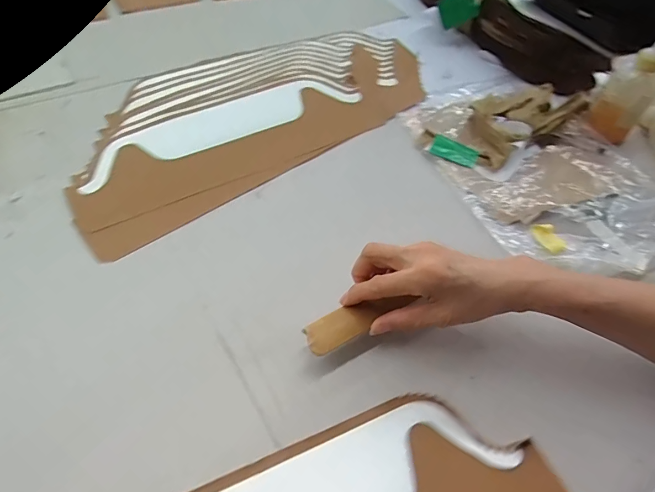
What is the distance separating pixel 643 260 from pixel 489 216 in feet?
0.541

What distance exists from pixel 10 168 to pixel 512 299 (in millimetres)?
565

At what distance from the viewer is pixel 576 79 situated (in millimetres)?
623

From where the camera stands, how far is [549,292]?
1.029 ft

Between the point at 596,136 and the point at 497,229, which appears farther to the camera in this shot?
the point at 596,136

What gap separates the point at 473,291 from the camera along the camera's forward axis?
0.314m

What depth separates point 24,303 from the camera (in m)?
0.372

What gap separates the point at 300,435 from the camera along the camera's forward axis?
31.3 centimetres

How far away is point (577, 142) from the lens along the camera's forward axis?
0.551 metres

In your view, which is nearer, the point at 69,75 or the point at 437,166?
the point at 437,166

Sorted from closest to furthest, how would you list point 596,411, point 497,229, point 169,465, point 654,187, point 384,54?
point 169,465 < point 596,411 < point 497,229 < point 654,187 < point 384,54

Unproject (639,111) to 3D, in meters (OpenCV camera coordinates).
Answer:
(0.441, -0.189, 0.560)

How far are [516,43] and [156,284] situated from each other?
0.625 metres

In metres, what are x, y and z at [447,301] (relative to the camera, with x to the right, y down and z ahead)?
(0.097, 0.045, 0.320)

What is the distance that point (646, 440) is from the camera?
1.063ft

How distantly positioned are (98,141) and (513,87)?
61.2 cm

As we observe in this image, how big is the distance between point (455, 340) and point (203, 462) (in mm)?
236

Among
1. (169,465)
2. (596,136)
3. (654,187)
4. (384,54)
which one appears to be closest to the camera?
(169,465)

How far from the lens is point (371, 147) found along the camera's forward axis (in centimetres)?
52.2

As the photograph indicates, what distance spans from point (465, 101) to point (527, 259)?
1.122 feet

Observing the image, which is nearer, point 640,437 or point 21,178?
point 640,437

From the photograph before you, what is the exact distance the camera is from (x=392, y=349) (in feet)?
1.191

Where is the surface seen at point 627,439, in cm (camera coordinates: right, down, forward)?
(24.6, 15.9, 32.5)
